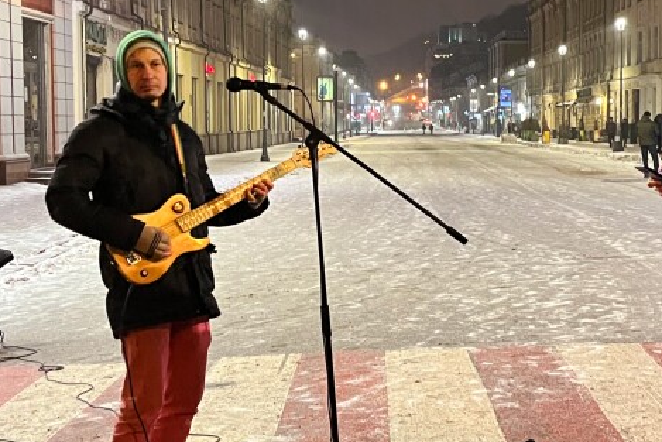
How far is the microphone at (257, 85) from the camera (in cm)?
419.9
